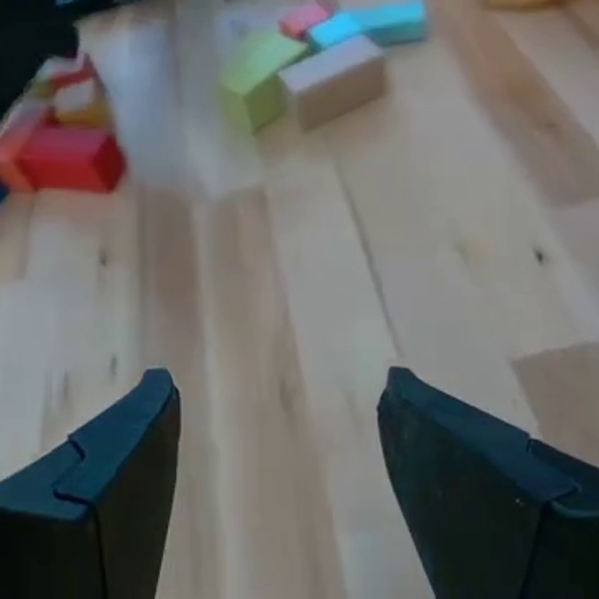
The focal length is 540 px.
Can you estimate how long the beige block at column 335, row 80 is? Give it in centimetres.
Around 6.3 cm, longest side.
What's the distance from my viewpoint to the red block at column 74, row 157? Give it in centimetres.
Somewhere near 34.3 cm.
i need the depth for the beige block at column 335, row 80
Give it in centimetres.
The beige block at column 335, row 80 sits about 32.5 cm away.
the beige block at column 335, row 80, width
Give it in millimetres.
Just about 40 mm.
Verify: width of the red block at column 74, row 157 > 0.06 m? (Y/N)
N
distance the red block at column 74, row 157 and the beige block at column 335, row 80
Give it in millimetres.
Just about 169 mm.
